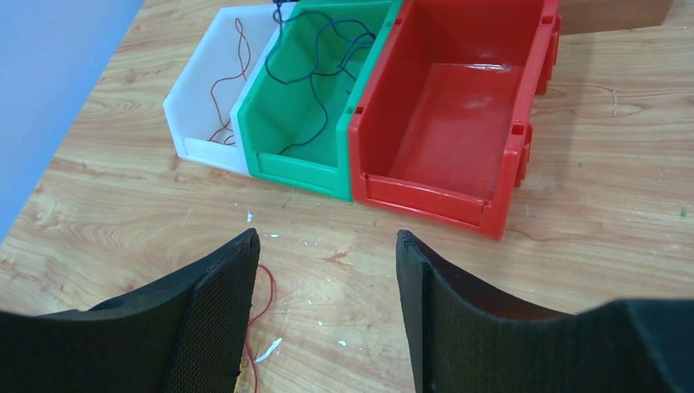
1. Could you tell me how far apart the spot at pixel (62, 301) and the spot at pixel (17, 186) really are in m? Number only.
0.293
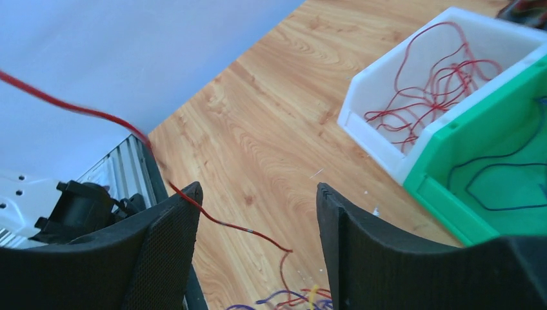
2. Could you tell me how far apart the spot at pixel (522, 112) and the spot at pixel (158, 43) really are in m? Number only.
0.612
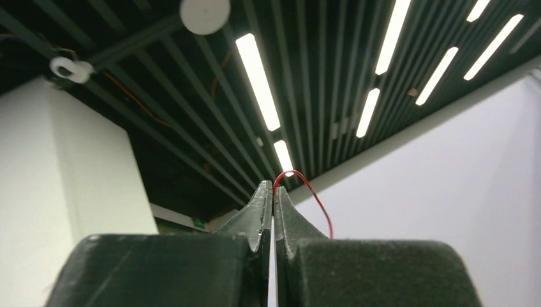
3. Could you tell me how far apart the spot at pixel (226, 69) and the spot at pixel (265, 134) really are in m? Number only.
1.007
